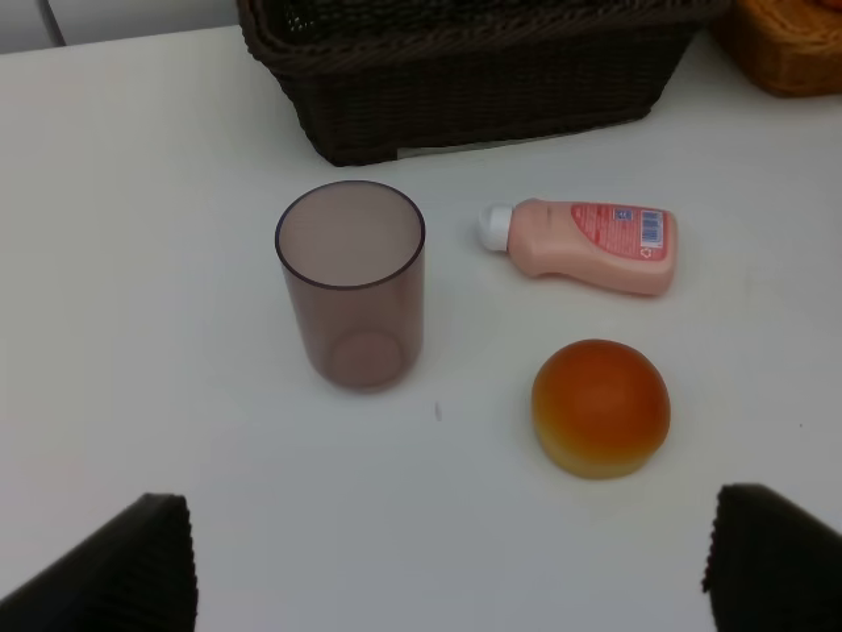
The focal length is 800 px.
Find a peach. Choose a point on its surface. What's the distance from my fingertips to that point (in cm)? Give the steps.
Where the fingertips would meet: at (449, 516), depth ≈ 12.4 cm
Peach: at (601, 407), depth ≈ 37.5 cm
Forward = object depth - fingertip depth = 37.5 - 12.4 = 25.1 cm
Right of the fingertips ≈ 7.8 cm
Down from the fingertips ≈ 1.0 cm
Total distance = √(forward² + right² + down²) = √(25.1² + 7.8² + 1.0²) = 26.3 cm
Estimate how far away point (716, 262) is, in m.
0.483
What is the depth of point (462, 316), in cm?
46.0
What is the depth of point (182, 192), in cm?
51.6
